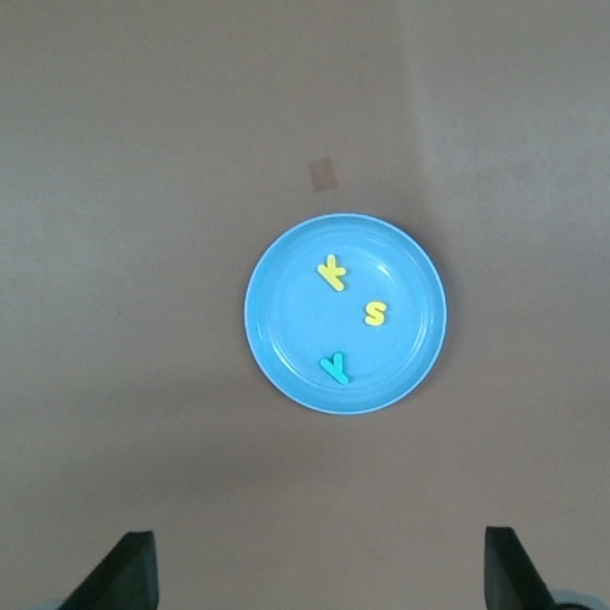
how wide would u say the blue plate at (342,352) is
A: 19.6 cm
B: 35.2 cm
-> A: 19.6 cm
How much distance separates the camera from the blue plate at (342,352)?
A: 56.5 cm
B: 95.8 cm
-> A: 56.5 cm
